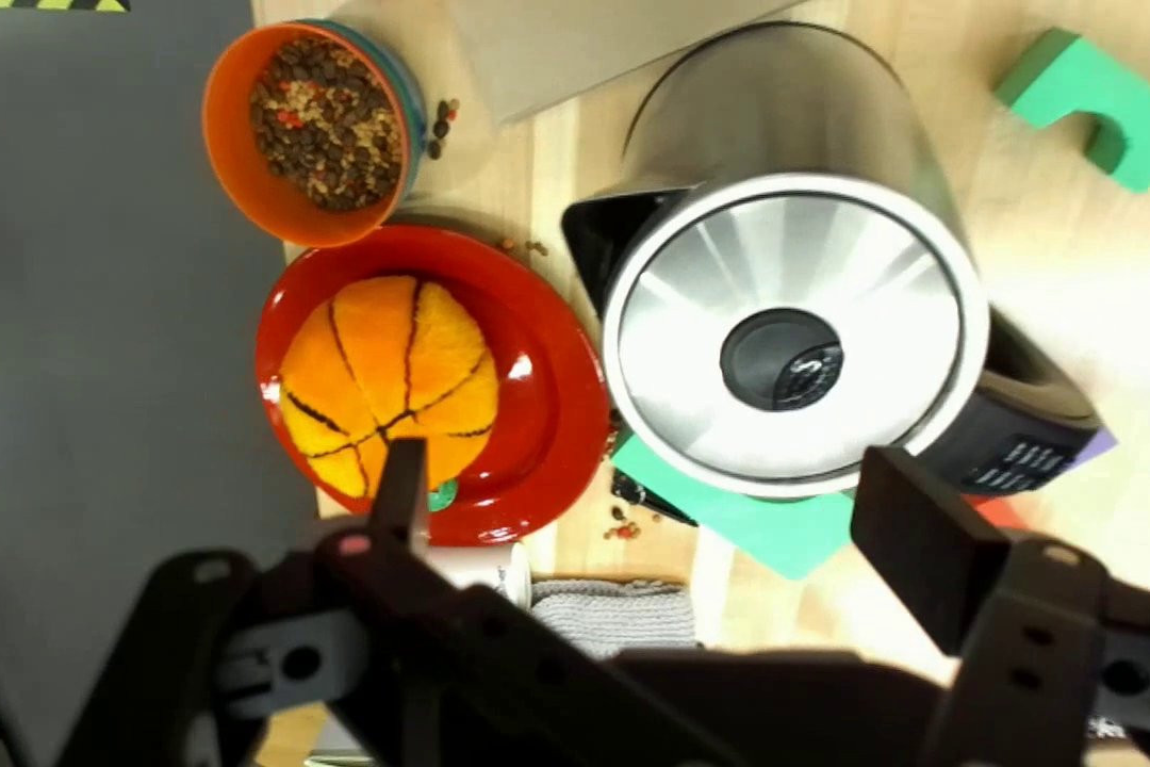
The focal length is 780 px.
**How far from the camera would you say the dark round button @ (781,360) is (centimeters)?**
25.3 centimeters

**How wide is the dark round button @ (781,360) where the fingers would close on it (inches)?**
1.5 inches

